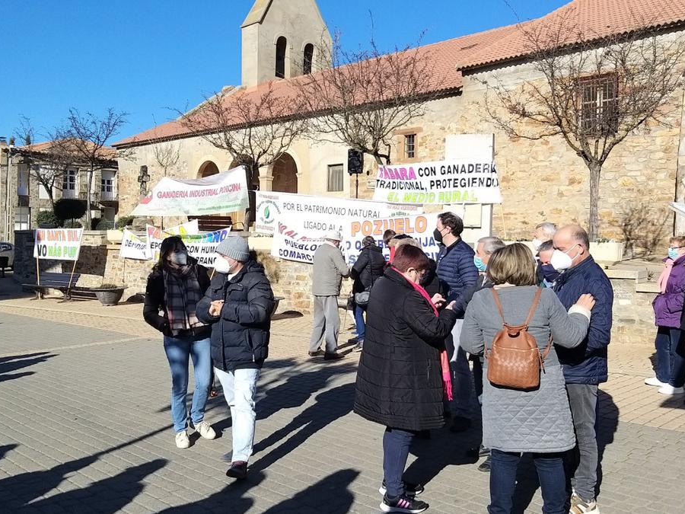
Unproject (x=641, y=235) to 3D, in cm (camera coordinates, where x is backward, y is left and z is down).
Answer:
(-1809, -837, -60)

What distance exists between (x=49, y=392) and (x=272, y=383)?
265 cm

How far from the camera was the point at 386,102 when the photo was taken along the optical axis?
69.9ft

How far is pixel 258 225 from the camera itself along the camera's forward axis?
1444 centimetres

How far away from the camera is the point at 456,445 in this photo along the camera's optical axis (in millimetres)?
5614

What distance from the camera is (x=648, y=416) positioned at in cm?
651

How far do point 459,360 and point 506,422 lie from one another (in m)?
2.60

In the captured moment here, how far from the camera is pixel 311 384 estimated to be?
26.2 feet

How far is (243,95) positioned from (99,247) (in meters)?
16.3

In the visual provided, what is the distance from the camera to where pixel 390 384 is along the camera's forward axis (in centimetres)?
413

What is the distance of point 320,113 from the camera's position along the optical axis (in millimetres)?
24737

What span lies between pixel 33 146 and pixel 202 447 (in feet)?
165

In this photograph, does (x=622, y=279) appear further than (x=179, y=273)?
Yes

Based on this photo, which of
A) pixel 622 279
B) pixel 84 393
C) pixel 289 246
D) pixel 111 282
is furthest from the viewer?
pixel 111 282

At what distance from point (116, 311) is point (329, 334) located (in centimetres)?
801

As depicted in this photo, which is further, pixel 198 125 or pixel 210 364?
pixel 198 125

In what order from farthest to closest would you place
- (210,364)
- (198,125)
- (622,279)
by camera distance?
(198,125), (622,279), (210,364)

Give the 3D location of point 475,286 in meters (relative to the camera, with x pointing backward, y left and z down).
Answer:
(-5.63, -1.17, 0.26)

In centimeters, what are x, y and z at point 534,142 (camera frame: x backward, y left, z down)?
(-1995, -596, -355)

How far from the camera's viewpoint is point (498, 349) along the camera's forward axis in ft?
11.8

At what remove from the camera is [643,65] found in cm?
1576

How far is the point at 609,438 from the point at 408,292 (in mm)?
2944

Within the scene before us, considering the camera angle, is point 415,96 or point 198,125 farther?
point 198,125
